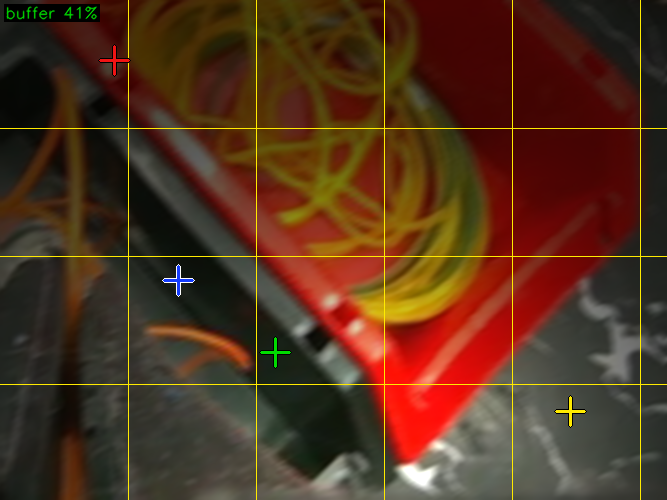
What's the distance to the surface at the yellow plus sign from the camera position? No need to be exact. 42 cm
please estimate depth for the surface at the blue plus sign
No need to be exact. 36 cm
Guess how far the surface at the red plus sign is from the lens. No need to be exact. 31 cm
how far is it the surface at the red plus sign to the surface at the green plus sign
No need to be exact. 10 cm
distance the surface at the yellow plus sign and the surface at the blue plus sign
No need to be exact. 15 cm
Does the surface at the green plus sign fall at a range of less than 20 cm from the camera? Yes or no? No
